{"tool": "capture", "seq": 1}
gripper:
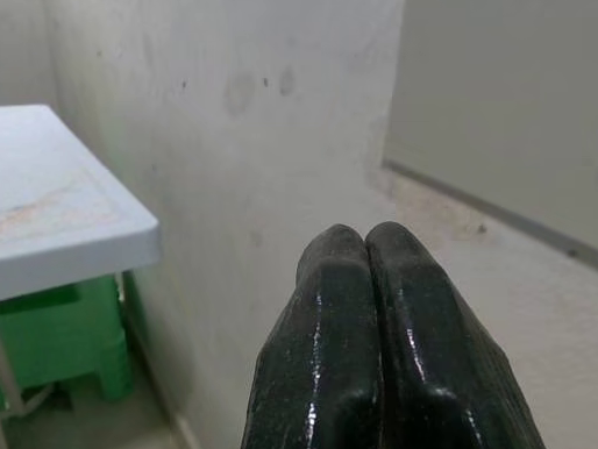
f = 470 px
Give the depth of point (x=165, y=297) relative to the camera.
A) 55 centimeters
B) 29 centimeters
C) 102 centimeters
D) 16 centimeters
C
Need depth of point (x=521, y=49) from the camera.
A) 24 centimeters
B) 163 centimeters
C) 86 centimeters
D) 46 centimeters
A
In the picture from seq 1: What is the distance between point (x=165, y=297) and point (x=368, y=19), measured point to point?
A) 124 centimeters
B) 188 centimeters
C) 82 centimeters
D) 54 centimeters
C
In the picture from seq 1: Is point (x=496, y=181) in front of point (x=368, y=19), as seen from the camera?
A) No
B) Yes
B
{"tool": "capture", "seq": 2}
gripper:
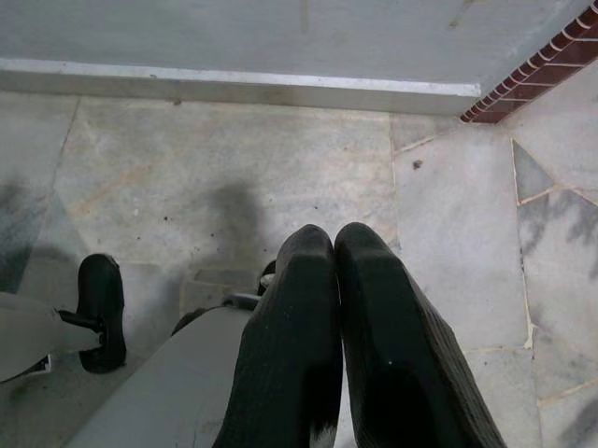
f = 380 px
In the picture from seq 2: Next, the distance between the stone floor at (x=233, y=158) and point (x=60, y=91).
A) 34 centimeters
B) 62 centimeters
A
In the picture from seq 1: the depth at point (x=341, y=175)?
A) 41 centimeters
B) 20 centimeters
A
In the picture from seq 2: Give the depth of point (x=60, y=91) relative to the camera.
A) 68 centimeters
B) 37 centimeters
A
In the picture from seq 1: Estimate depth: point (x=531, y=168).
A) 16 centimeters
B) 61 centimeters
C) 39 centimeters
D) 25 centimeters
D
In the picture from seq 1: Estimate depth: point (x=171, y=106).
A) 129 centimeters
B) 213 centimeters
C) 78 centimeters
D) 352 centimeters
C
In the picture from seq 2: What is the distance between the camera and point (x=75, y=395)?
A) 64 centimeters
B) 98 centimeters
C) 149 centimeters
A
